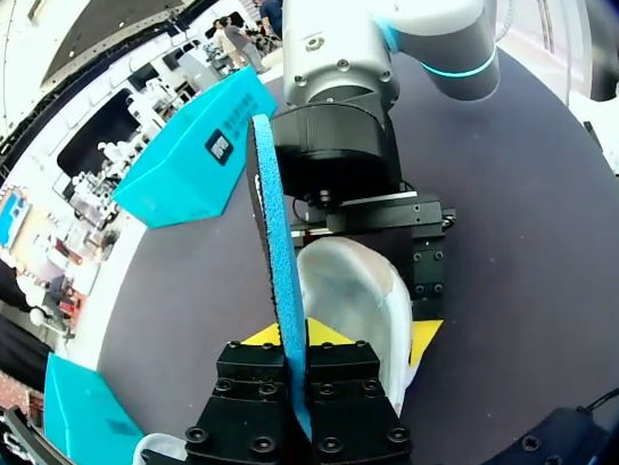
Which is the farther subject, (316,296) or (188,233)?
(188,233)

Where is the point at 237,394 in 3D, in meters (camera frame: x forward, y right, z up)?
(0.064, -0.023, -0.054)

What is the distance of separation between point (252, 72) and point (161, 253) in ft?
1.535

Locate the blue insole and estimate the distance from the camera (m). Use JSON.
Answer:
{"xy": [277, 234], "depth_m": 0.080}

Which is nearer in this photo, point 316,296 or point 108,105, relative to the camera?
point 316,296

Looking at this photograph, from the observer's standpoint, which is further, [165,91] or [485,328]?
[165,91]

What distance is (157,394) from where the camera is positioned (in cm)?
24.2

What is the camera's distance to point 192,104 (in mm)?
591

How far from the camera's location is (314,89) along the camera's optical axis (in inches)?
5.96

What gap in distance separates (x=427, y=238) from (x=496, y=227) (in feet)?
0.417

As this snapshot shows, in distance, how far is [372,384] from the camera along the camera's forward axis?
7.0 centimetres

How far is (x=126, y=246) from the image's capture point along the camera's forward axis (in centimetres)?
261.4

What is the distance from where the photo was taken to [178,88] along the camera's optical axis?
4.931 meters

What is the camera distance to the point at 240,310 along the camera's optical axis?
0.885 feet

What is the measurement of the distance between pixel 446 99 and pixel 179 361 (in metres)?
0.576

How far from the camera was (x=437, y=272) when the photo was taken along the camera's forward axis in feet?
0.430

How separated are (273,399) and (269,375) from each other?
11 millimetres

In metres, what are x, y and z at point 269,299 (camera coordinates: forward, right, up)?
(0.262, -0.045, -0.075)
